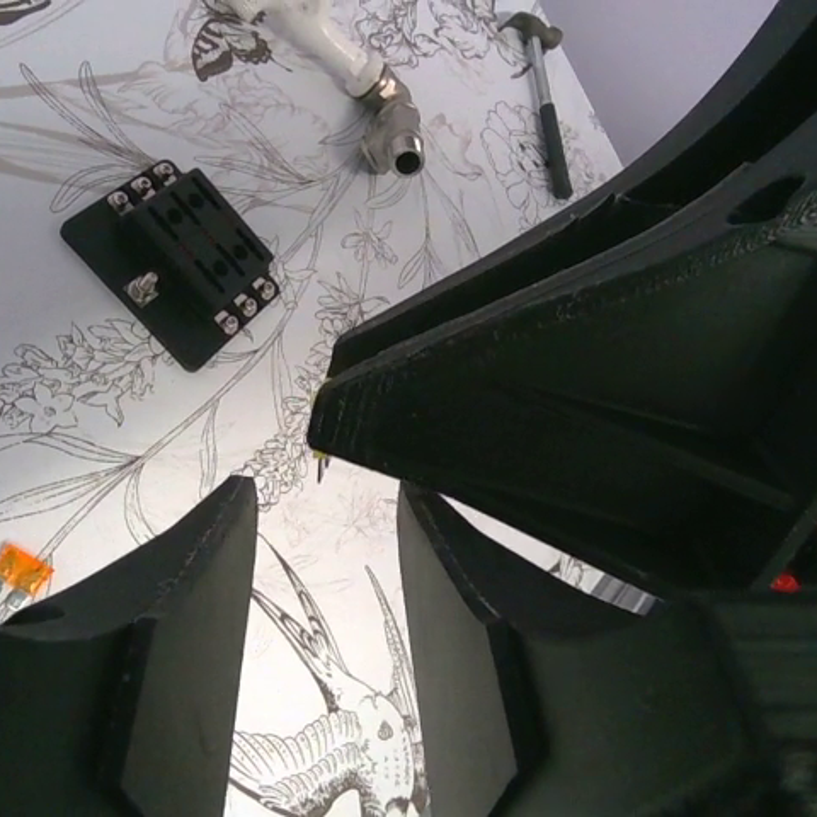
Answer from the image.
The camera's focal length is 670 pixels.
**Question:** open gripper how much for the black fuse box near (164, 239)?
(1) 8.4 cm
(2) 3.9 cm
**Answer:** 1

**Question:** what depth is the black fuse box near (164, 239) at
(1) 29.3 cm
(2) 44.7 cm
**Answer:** 1

